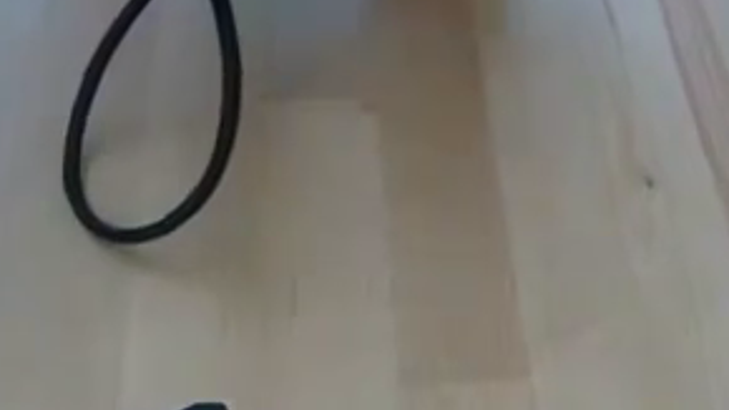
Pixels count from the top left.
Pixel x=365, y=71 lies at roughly 0.36 meters from the camera.
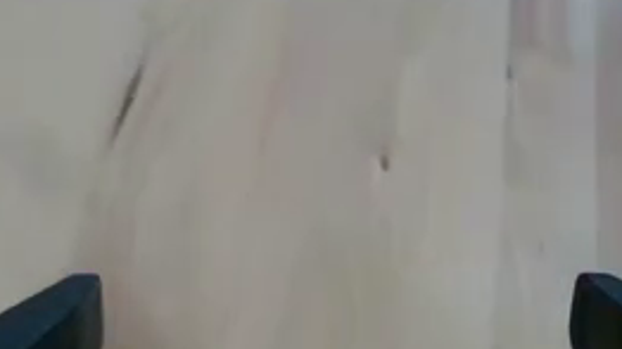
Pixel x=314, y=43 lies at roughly 0.26 meters from the camera.
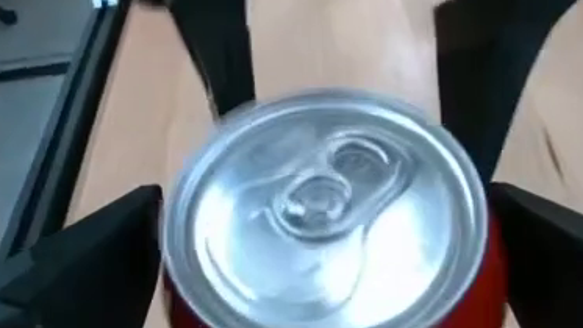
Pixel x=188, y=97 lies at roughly 0.29 meters from the camera.
